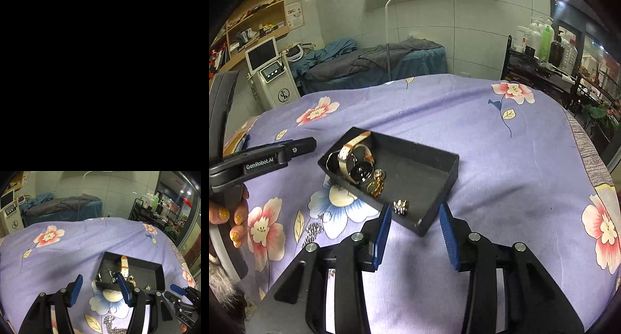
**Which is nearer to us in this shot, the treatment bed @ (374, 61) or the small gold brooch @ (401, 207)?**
the small gold brooch

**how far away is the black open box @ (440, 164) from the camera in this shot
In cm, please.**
about 20.8 cm

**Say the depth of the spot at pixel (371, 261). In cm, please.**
about 6.1 cm

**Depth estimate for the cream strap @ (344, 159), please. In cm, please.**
about 19.7 cm

